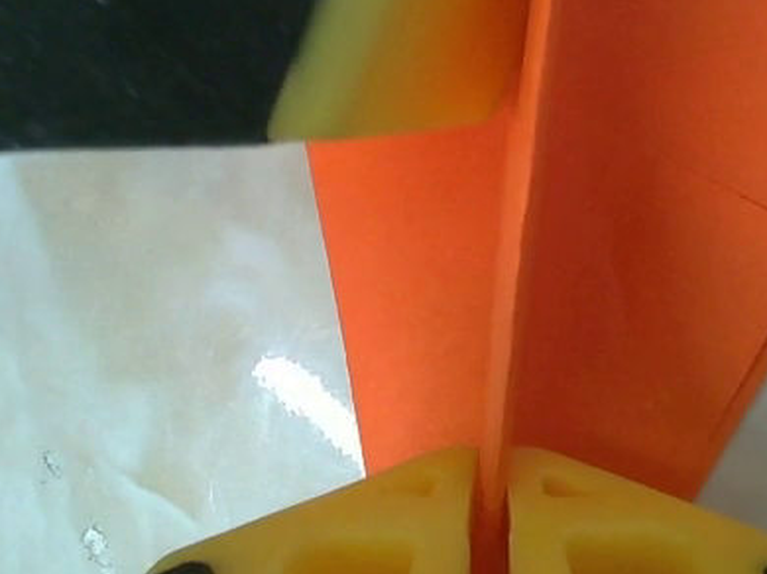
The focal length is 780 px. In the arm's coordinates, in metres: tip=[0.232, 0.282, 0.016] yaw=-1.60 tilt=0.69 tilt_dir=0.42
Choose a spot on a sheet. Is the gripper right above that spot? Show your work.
Sheet: at (724, 103)
Where the gripper would land: (510, 473)
Error right in the image: about 0.030 m
Error up in the image: about 0.046 m
Image right, in the arm's axes = (cos(yaw), sin(yaw)) = (cos(-1.60), sin(-1.60)) = (-0.029, -1.000)
Image up, in the arm's axes = (-sin(yaw), cos(yaw)) = (1.000, -0.029)
Move = error right * image right + error up * image up = 0.030 * (-0.029, -1.000) + 0.046 * (1.000, -0.029) = (0.045, -0.031) m
Goal = tip + move = (0.232, 0.282) + (0.045, -0.031) = (0.277, 0.251) m
Length of the move = sqrt(0.045^2 + (-0.031)^2) = 0.055 m
Lined up (within 0.02 m)? 0.055 >= 0.02, so no
